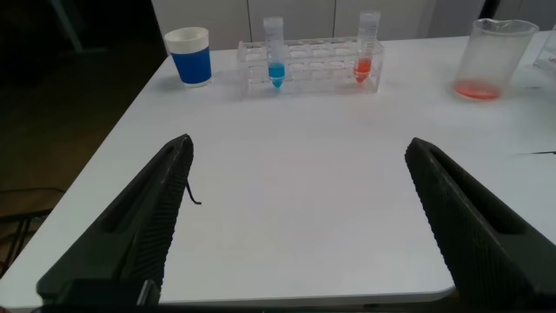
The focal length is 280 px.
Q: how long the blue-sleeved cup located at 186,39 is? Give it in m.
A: roughly 0.106 m
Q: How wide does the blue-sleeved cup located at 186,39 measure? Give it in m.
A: roughly 0.065 m
